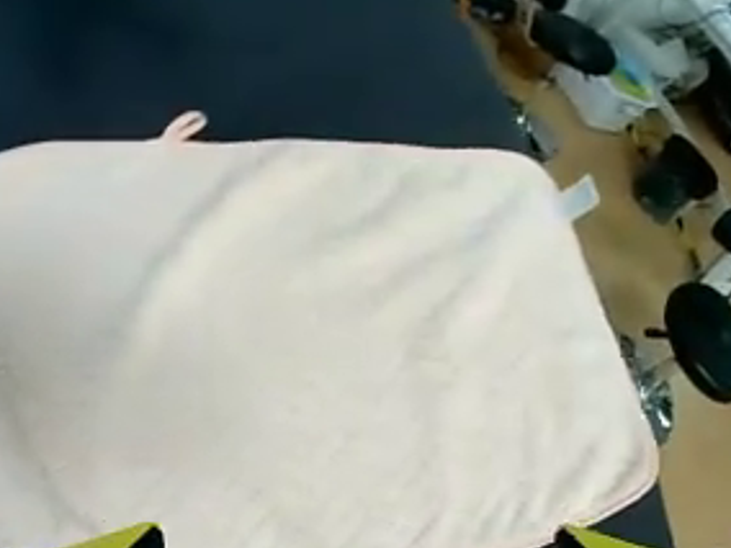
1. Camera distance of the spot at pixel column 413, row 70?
554 mm from the camera.
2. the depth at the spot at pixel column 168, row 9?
It's roughly 516 mm from the lens.
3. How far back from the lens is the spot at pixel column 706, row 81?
2324 mm from the camera.
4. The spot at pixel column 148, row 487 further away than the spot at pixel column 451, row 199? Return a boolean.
false
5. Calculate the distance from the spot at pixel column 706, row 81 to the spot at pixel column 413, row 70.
That's roughly 2613 mm.
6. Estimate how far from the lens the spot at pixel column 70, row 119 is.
The depth is 402 mm.
